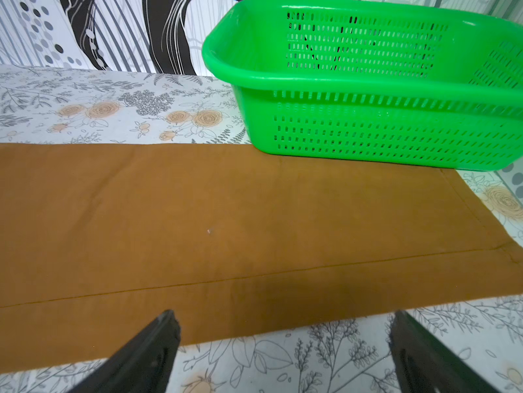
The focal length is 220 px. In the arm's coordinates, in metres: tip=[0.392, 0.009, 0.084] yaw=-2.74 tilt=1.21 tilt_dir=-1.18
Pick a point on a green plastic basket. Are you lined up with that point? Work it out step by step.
Green plastic basket: at (449, 58)
Going straight down, the gripper lands at: (279, 354)
Gap right in the image ≈ 0.255 m
Gap up in the image ≈ 0.357 m
Image right, in the arm's axes = (cos(yaw), sin(yaw)) = (cos(-2.74), sin(-2.74)) = (-0.920, -0.391)
Image up, in the arm's axes = (-sin(yaw), cos(yaw)) = (0.391, -0.920)
Move = gap right × image right + gap up × image up = 0.255 × (-0.920, -0.391) + 0.357 × (0.391, -0.920) = (-0.095, -0.428) m
Goal = tip + move = (0.392, 0.009) + (-0.095, -0.428) = (0.297, -0.419) m
Length of the move = √((-0.095)² + (-0.428)²) = 0.438 m
Lined up (within 0.02 m)? 0.438 ≥ 0.02, so no
